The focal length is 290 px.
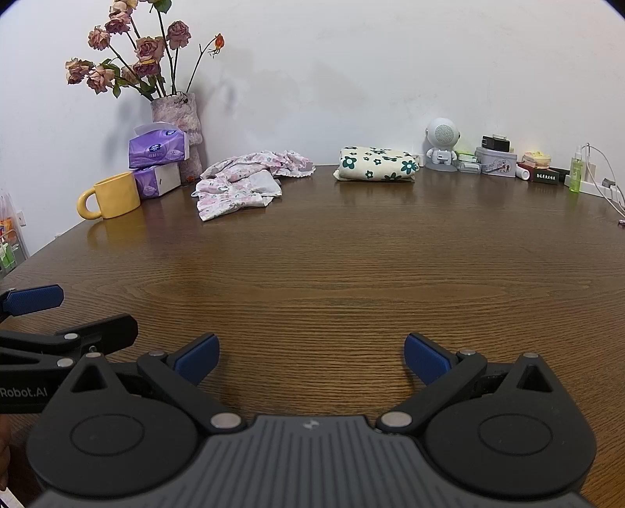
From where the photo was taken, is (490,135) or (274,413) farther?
(490,135)

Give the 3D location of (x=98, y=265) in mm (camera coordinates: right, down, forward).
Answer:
(-275, -1, 304)

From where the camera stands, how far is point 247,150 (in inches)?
29.38

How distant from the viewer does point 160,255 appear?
0.311 m

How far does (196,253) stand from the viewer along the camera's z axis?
30.9 cm

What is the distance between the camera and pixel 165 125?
21.67 inches

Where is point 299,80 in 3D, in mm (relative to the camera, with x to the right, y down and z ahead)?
(-33, -474, 638)

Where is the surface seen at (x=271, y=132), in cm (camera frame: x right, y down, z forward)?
(-10.9, -35.4, 71.5)

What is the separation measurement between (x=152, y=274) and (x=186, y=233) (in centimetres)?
10.7

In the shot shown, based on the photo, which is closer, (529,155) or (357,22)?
(357,22)

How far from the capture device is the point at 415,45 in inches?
21.55

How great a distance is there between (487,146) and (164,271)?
76.2cm

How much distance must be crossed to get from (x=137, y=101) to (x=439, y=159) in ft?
2.964

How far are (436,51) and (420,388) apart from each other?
0.777 m

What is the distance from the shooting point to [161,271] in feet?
0.909

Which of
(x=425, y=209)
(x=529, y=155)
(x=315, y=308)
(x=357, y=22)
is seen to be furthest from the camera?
(x=529, y=155)

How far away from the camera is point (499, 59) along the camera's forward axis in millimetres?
511

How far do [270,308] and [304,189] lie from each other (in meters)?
0.332

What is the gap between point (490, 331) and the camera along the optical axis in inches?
6.65

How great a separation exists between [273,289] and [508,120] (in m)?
0.789

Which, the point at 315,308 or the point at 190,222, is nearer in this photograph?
the point at 315,308

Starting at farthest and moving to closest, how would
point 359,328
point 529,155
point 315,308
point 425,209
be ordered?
point 529,155, point 425,209, point 315,308, point 359,328

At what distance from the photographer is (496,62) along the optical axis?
518 mm
